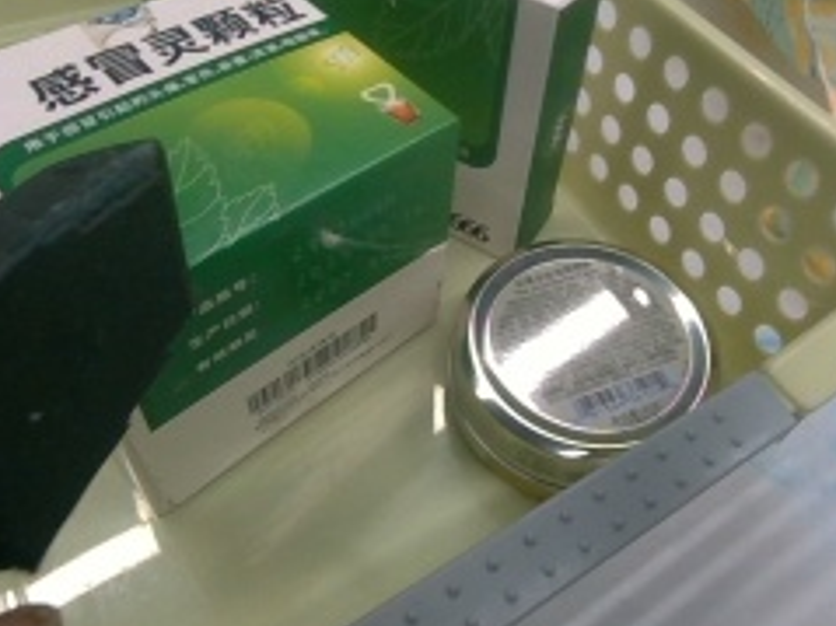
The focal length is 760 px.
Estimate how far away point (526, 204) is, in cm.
22.0
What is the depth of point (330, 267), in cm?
16.2
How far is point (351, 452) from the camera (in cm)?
19.2
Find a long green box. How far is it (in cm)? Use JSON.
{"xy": [309, 141], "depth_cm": 15.3}
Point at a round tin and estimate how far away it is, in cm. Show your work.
Position in the image: (582, 365)
Opposite edges: (457, 422), (673, 286)
Span in pixels = √((673 - 457)² + (422 - 286)²) = 255 px
Actual span ≈ 6.8 cm
Depth = focal length · actual span / span in pixels = 760 · 6.8 / 255 = 20.3 cm
